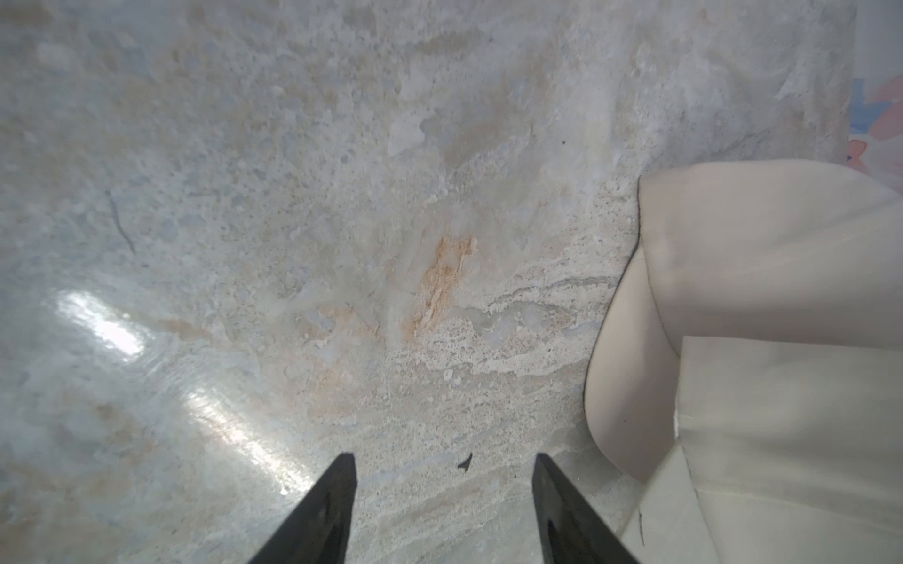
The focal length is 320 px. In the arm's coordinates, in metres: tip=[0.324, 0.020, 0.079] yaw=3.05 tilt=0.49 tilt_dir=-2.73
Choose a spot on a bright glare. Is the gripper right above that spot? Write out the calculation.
Bright glare: at (83, 308)
Where the gripper would land: (388, 366)
Error right in the image ≈ -0.100 m
Error up in the image ≈ 0.041 m
Image right, in the arm's axes = (cos(yaw), sin(yaw)) = (cos(3.05), sin(3.05)) = (-0.996, 0.091)
Image up, in the arm's axes = (-sin(yaw), cos(yaw)) = (-0.091, -0.996)
Move = error right × image right + error up × image up = -0.100 × (-0.996, 0.091) + 0.041 × (-0.091, -0.996) = (0.096, -0.050) m
Target = tip + move = (0.324, 0.020) + (0.096, -0.050) = (0.420, -0.030) m
Length of the move = √(0.096² + (-0.050)²) = 0.108 m
Lined up (within 0.02 m)? 0.108 ≥ 0.02, so no
